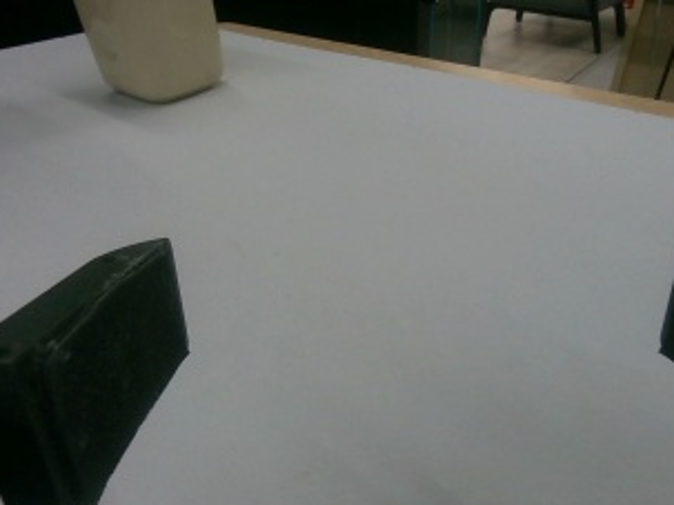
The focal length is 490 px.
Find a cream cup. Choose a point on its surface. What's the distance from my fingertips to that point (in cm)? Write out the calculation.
Where the fingertips would meet: at (426, 294), depth ≈ 11.2 cm
Cream cup: at (150, 43), depth ≈ 35.6 cm
Ahead = object depth - fingertip depth = 35.6 - 11.2 = 24.4 cm
Right of the fingertips ≈ -18.5 cm
Down from the fingertips ≈ -17.2 cm
Distance = sqrt(ahead^2 + right^2 + down^2) = sqrt(24.4^2 + (-18.5)^2 + (-17.2)^2) = 35.1 cm
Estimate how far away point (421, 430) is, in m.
0.155
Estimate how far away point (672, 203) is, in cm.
26.1
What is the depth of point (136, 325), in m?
0.074
